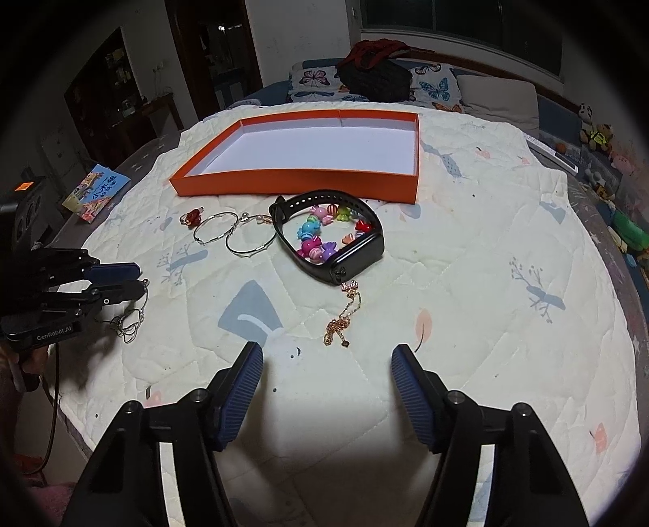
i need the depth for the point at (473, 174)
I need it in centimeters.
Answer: 22.2 centimeters
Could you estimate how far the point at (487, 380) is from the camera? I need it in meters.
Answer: 0.108 meters
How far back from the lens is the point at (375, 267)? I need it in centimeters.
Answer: 16.3 centimeters
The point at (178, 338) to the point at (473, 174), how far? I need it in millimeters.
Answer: 315 millimeters
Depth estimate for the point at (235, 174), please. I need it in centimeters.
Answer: 22.3 centimeters
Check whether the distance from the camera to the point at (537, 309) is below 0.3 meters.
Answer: yes
